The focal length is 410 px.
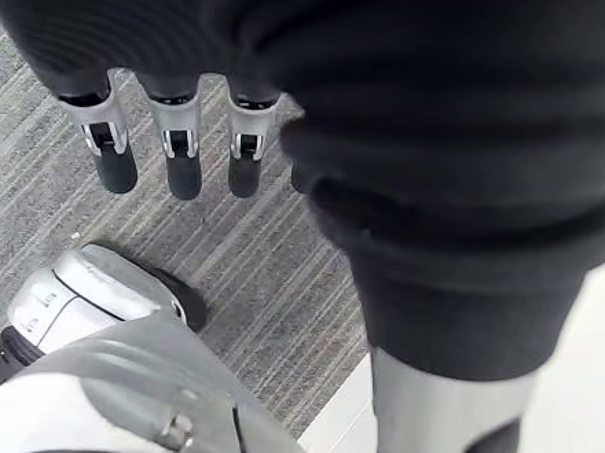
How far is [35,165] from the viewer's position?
1.633ft

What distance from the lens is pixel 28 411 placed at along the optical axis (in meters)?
0.106

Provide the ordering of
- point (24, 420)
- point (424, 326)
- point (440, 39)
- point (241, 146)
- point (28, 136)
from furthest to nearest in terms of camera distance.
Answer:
point (28, 136) → point (241, 146) → point (24, 420) → point (424, 326) → point (440, 39)

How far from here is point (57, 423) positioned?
0.338 feet

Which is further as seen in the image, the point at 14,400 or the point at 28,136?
the point at 28,136

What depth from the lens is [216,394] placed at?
0.131 metres

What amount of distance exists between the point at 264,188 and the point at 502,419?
48.7 centimetres

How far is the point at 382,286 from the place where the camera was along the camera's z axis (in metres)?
0.076

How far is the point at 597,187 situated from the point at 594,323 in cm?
34.7

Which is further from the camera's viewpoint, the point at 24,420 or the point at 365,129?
the point at 24,420

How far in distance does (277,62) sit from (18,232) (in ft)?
1.821

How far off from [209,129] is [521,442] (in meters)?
0.463

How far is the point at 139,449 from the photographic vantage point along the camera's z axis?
0.101 m

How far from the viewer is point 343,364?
0.583 m

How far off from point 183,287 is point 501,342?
1.621 feet

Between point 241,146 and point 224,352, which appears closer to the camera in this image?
point 241,146

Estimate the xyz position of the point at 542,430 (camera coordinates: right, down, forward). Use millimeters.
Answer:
(172, 147, 315)

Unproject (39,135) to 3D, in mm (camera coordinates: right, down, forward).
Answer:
(-331, -115, 498)

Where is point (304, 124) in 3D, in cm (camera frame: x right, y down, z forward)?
(0.0, -1.8, 7.4)

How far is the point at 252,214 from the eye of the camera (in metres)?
0.556

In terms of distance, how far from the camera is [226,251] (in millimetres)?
548

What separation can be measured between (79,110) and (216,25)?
0.102 metres

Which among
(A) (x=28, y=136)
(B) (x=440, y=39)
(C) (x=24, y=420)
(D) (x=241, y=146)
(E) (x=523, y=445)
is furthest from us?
(A) (x=28, y=136)
